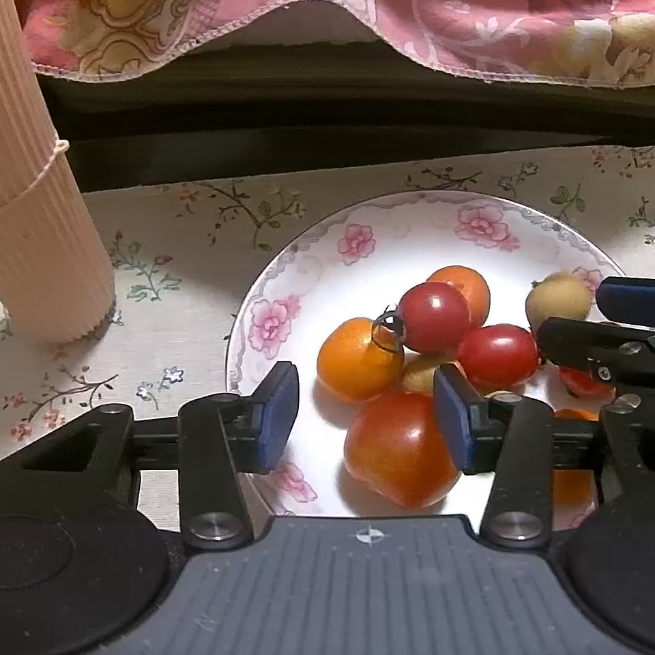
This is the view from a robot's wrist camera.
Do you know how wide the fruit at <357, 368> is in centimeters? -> 3.0 cm
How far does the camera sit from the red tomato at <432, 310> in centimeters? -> 18.8 cm
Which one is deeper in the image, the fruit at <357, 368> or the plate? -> The plate
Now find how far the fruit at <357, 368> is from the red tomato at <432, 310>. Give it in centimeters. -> 3.6 cm
